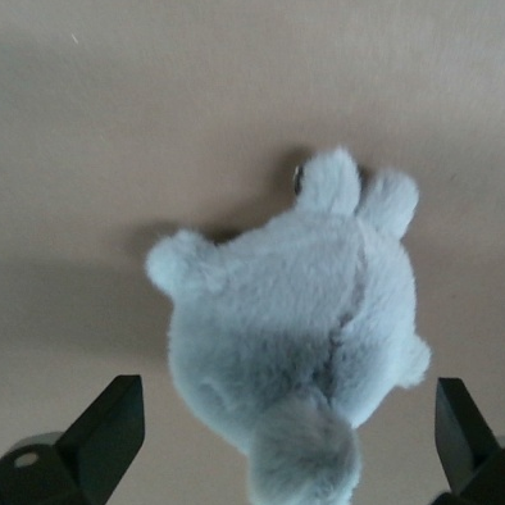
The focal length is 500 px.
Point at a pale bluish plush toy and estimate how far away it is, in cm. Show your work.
Pixel: (292, 335)
Endpoints: (193, 409), (413, 289)
Span in the image = √((413 - 193)² + (409 - 289)²) = 251 px
Actual span ≈ 8.7 cm
Depth = focal length × actual span / span in the image = 500 × 8.7 / 251 = 17.3 cm
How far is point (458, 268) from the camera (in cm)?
23.0
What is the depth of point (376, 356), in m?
0.168
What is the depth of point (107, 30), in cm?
17.4
